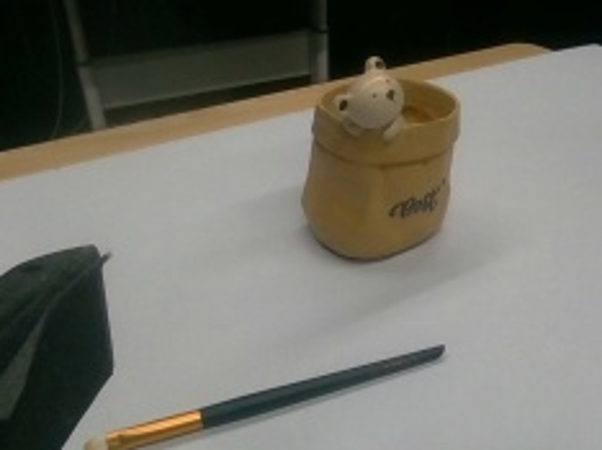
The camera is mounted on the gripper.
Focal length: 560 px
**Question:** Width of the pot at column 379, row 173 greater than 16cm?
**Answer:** no

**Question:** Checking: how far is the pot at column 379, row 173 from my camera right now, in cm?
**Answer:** 27.6cm

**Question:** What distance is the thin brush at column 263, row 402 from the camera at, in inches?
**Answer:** 8.9in

